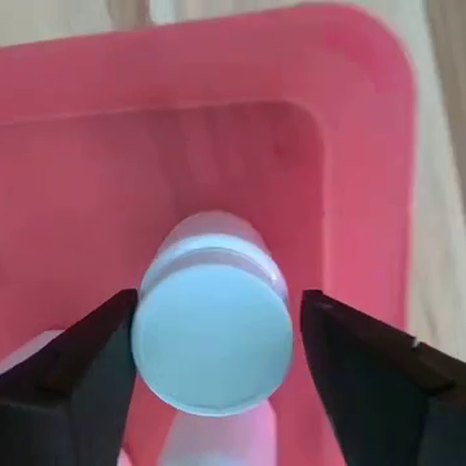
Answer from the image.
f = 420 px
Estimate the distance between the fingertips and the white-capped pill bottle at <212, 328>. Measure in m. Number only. 0.015
